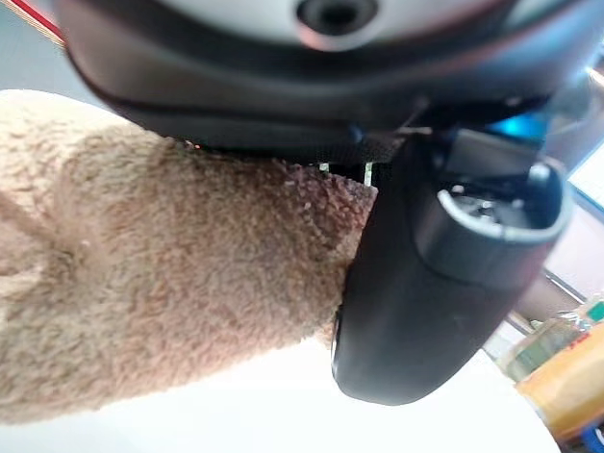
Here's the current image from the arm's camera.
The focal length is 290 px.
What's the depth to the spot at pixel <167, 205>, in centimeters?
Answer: 6.7 centimeters
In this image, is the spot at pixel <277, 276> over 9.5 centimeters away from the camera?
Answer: no
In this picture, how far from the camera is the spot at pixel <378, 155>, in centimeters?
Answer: 6.5 centimeters
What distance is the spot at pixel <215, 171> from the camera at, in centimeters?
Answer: 7.0 centimeters
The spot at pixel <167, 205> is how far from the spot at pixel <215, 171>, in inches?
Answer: 0.5 inches
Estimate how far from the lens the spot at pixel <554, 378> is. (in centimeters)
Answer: 26.6 centimeters
